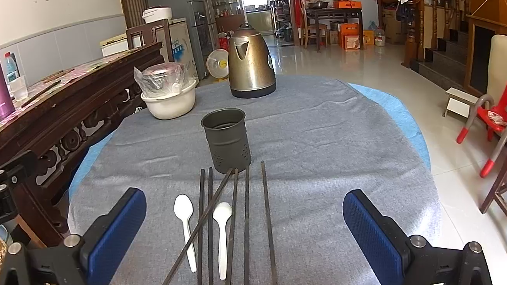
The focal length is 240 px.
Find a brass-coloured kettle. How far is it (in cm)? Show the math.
Pixel: (250, 66)
Edges: (228, 63), (270, 56)
Size in pixels = √((270 − 228)² + (63 − 56)²) = 43 px
Physical size ≈ 13.7 cm
Distance from the camera = focal length × physical size / size in pixels = 240 × 13.7 / 43 = 76.5 cm
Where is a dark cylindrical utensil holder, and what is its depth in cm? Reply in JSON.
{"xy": [227, 139], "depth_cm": 40.5}
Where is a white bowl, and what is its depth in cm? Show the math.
Pixel: (164, 108)
Edges: (147, 108), (195, 95)
Size in pixels = √((195 − 147)² + (108 − 95)²) = 50 px
Physical size ≈ 15.2 cm
Distance from the camera = focal length × physical size / size in pixels = 240 × 15.2 / 50 = 73.0 cm
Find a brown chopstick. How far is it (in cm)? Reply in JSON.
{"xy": [212, 204], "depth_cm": 36.5}
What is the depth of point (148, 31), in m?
1.67
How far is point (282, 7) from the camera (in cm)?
450.2
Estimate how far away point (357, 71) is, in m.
2.69
